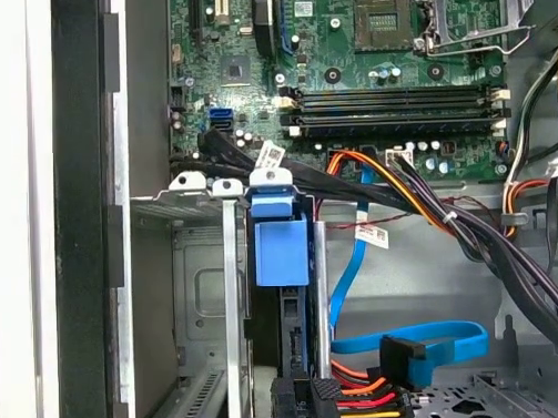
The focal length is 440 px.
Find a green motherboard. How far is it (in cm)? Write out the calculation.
Location: (349, 18)
Edges: (171, 69), (504, 69)
Span in the image = 504 - 171 = 333 px
Real span: about 24.4 cm
Distance from the camera = focal length * real span / span in the image = 440 * 24.4 / 333 = 32.2 cm
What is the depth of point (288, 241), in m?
0.180
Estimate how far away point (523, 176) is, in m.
0.325
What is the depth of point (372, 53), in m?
0.323
